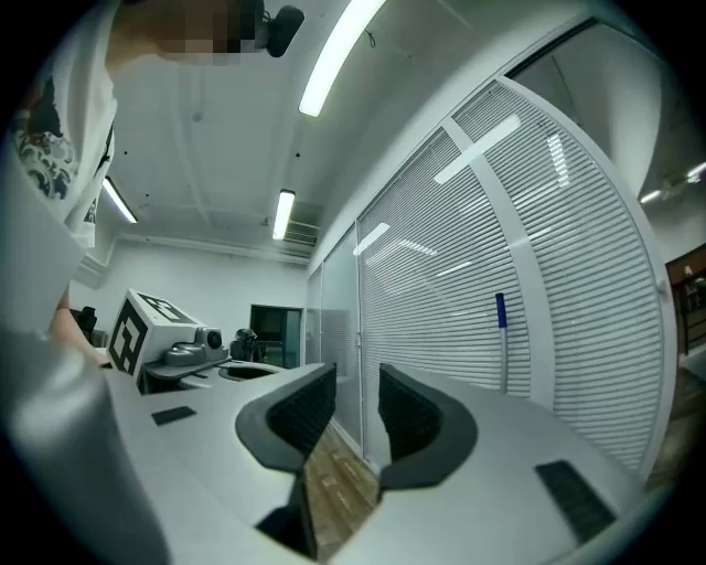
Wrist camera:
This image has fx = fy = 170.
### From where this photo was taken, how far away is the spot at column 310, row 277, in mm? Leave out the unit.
3630

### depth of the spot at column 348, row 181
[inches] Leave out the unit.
87.5

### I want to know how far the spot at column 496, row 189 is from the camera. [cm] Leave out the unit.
54.9

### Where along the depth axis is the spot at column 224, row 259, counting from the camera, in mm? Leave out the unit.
3217

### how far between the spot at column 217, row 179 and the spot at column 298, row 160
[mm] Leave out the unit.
1504

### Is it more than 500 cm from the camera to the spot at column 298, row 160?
No.

